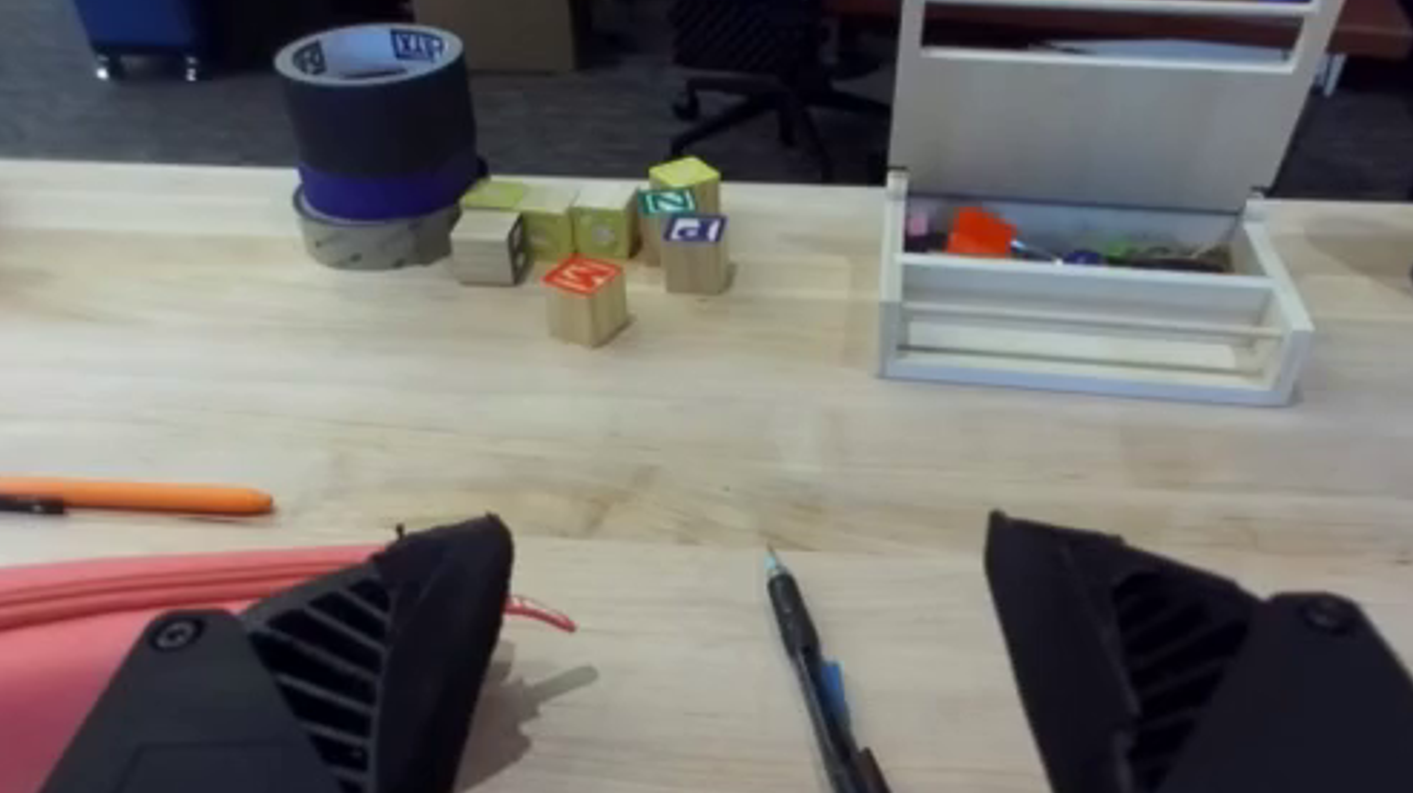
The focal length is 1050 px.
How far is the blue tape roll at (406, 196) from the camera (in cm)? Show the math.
Physical size ≈ 8.5 cm
Edge pixels: (307, 195), (473, 183)
Size in the image = √((473 − 307)² + (195 − 183)²) = 166 px
Distance from the camera = focal length × physical size / size in the image = 1050 × 8.5 / 166 = 53.8 cm
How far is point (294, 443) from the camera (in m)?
0.450
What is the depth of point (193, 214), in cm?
61.5
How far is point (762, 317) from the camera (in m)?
0.525
